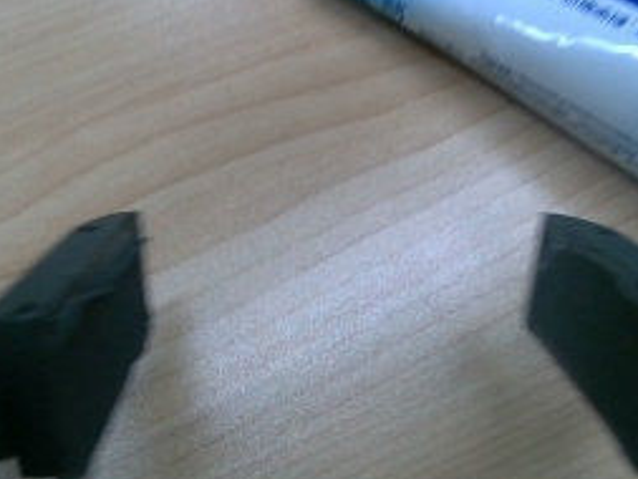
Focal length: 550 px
Along the camera's viewing axis, the spot at (x=39, y=6) is 15cm out.
Along the camera's viewing axis, the spot at (x=324, y=223) is 13cm out.
Along the camera's viewing axis, the spot at (x=49, y=142) is 13cm out.
Along the camera's viewing axis, the spot at (x=273, y=263) is 12cm out.
Along the camera's viewing axis, the spot at (x=601, y=6) is 12cm out.
Along the camera's viewing axis, the spot at (x=392, y=379) is 11cm out.
In this image, the depth of the spot at (x=520, y=185) is roughly 13cm.
